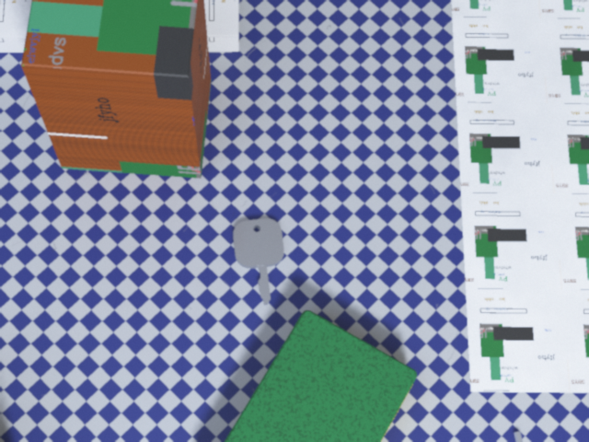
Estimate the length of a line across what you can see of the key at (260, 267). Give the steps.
Actual size ~ 5.0 cm
Edge pixels: (255, 219), (265, 304)
Size in pixels = sqrt((265 - 255)**2 + (304 - 219)**2) = 86 px
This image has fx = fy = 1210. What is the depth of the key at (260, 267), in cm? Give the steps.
Depth = focal length * actual size / size in pixels = 1210 * 5.0 / 86 = 70.3 cm
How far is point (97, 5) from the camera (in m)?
0.589
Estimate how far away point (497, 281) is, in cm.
67.8
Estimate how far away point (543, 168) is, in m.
0.704
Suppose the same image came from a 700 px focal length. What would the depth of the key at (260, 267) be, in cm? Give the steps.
Depth = focal length * actual size / size in pixels = 700 * 5.0 / 86 = 40.7 cm
